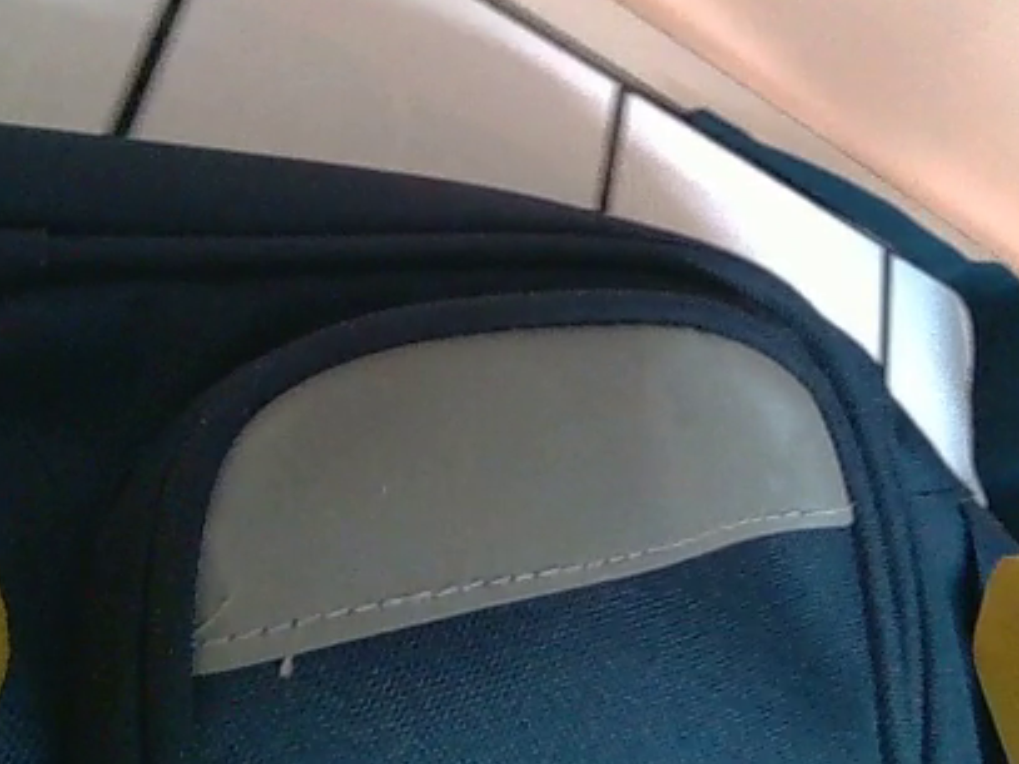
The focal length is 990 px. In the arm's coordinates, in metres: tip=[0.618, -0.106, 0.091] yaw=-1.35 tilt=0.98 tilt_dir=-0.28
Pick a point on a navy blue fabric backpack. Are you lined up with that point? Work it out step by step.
Navy blue fabric backpack: pixel (471, 602)
Where the gripper would land if lowered straight down: (327, 604)
Offset right in the picture ~ 0.019 m
Offset up in the picture ~ 0.000 m
Picture right, in the arm's axes = (cos(yaw), sin(yaw)) = (cos(-1.35), sin(-1.35)) = (0.219, -0.976)
Picture up, in the arm's axes = (-sin(yaw), cos(yaw)) = (0.976, 0.219)
Move = offset right * picture right + offset up * picture up = 0.019 * (0.219, -0.976) + 0.000 * (0.976, 0.219) = (0.004, -0.019) m
Goal = tip + move = (0.618, -0.106) + (0.004, -0.019) = (0.622, -0.125) m
Length of the move = sqrt(0.004**2 + (-0.019)**2) = 0.019 m
Lined up (within 0.02 m)? 0.019 < 0.02, so yes
